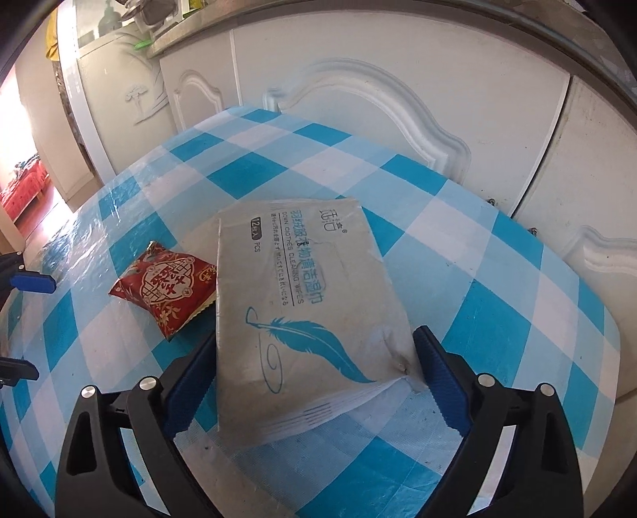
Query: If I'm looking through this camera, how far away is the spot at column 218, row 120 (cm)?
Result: approximately 29.0 centimeters
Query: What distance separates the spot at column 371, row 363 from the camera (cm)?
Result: approximately 9.2 centimeters
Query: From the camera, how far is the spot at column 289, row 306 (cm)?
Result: approximately 10.7 centimeters
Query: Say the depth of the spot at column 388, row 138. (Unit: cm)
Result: approximately 22.5 centimeters
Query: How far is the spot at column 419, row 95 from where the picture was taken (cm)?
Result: approximately 17.0 centimeters
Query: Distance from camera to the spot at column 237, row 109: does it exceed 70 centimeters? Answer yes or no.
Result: no
